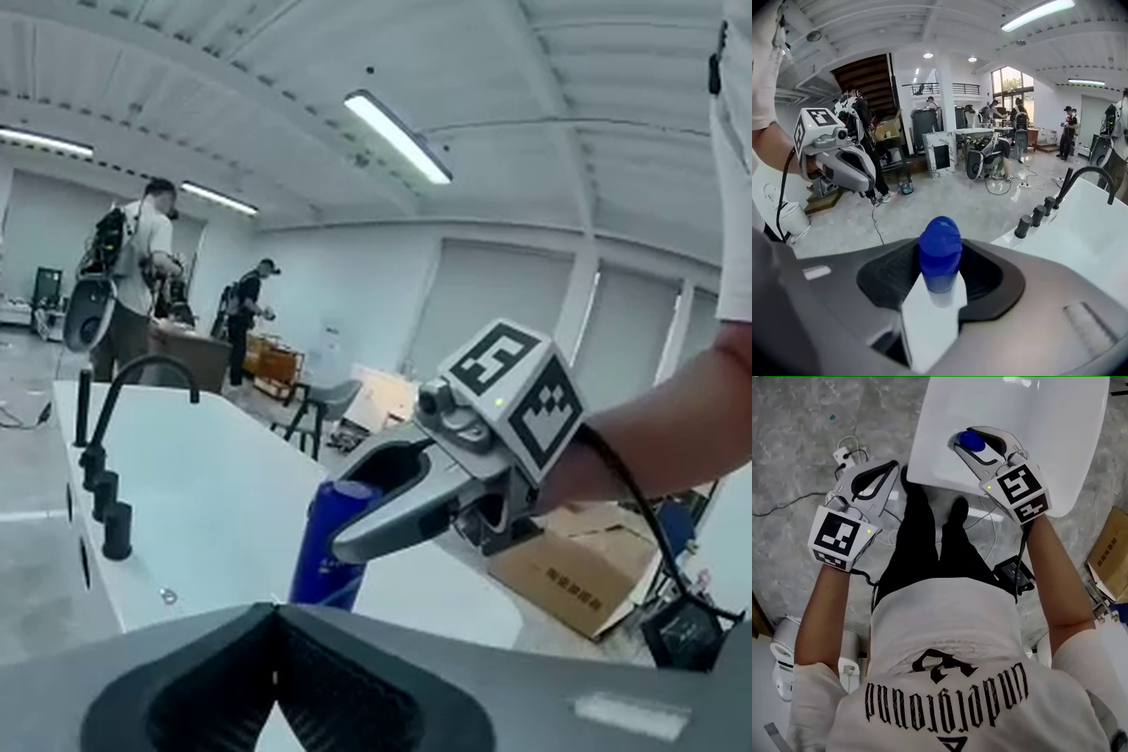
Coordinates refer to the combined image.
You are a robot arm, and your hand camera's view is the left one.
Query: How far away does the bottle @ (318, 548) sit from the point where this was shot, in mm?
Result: 200 millimeters, roughly.
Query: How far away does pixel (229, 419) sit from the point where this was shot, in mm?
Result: 1240 millimeters, roughly.
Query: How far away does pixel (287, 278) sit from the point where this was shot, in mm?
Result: 5573 millimeters, roughly.
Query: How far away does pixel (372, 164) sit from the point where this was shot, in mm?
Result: 3415 millimeters, roughly.
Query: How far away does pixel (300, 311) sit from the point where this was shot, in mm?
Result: 5359 millimeters, roughly.
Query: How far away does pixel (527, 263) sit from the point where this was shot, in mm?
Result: 3785 millimeters, roughly.
